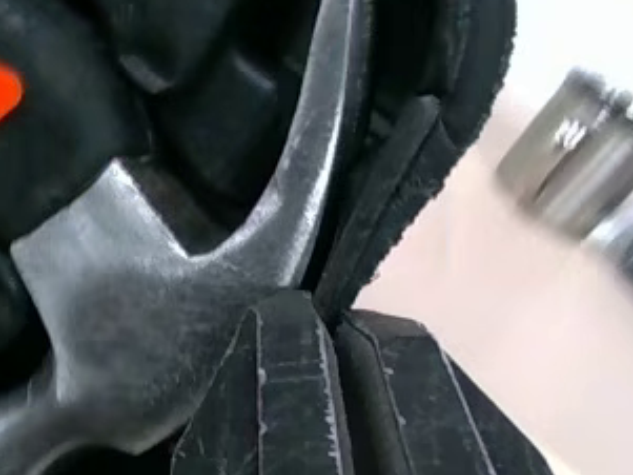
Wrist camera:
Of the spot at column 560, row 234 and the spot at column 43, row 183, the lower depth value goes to the spot at column 43, row 183.
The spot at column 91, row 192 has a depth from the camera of 11.8cm.
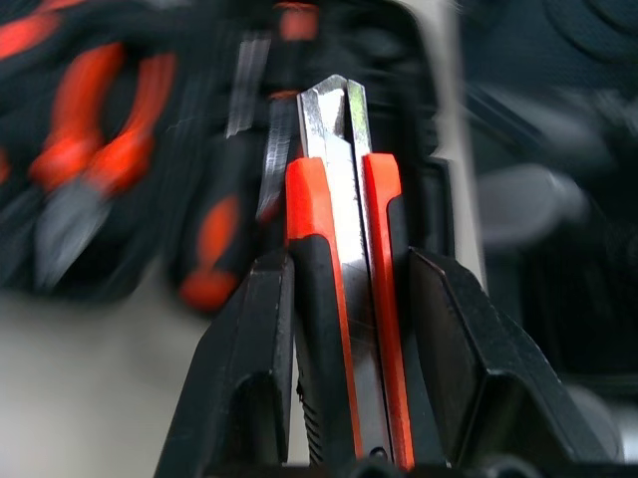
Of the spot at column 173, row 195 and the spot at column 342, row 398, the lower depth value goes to the spot at column 342, row 398.
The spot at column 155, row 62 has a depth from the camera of 22.0cm.
